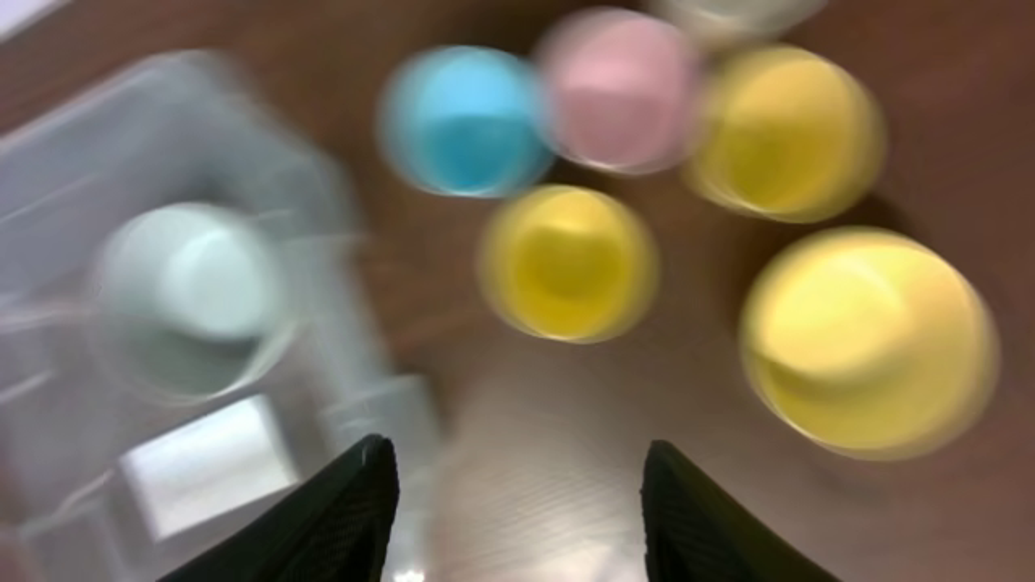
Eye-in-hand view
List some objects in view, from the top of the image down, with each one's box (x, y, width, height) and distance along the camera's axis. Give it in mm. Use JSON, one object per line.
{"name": "pink cup", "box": [539, 8, 161, 165], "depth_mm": 262}
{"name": "yellow cup", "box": [684, 45, 201, 178], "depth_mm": 257}
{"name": "blue cup", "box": [380, 47, 173, 150], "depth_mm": 287}
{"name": "gray plastic bin", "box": [0, 52, 438, 530], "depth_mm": 402}
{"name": "yellow cup", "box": [479, 186, 178, 157], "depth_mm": 280}
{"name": "yellow cup", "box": [741, 228, 257, 231], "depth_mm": 325}
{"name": "white rectangular block", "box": [121, 396, 178, 144], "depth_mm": 391}

